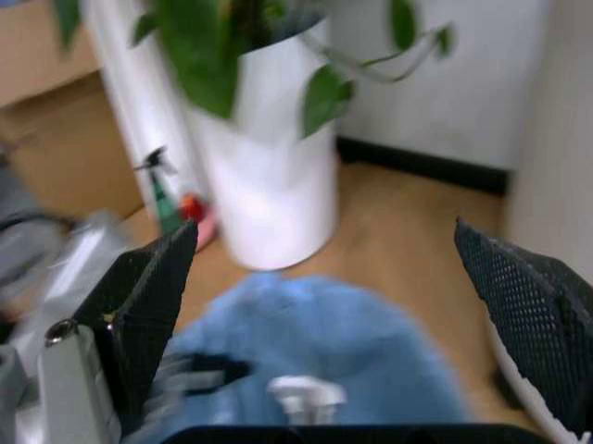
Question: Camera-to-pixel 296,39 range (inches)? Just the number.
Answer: 21.9

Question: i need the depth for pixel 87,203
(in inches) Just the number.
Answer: 38.7

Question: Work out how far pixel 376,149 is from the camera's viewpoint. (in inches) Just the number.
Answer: 39.3

